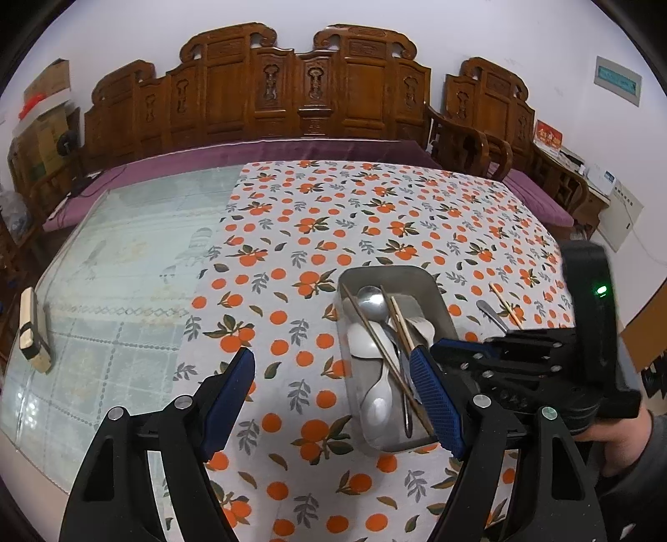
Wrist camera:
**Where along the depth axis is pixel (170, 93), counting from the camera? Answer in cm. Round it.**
87 centimetres

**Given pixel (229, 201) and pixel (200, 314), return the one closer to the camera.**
pixel (200, 314)

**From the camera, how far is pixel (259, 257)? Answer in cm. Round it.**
38 centimetres

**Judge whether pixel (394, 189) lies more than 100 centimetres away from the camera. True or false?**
false

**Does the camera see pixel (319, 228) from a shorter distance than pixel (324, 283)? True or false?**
false

